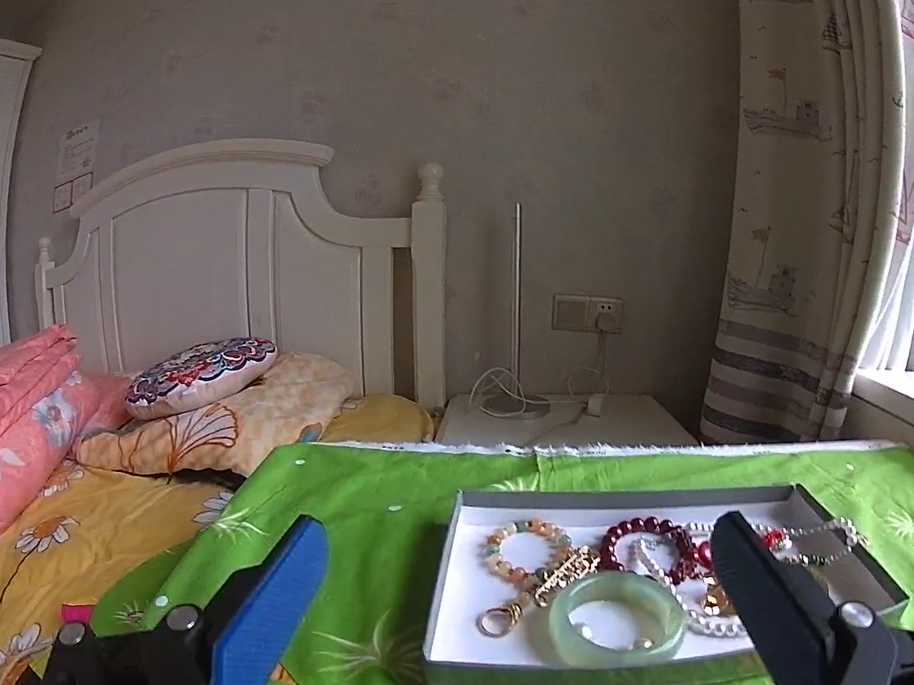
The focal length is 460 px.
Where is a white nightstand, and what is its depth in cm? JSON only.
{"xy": [632, 421], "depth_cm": 98.5}
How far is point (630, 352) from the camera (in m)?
1.15
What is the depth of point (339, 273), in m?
1.02
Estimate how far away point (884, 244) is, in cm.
49.5
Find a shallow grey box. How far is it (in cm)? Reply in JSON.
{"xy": [473, 665], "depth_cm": 18.1}
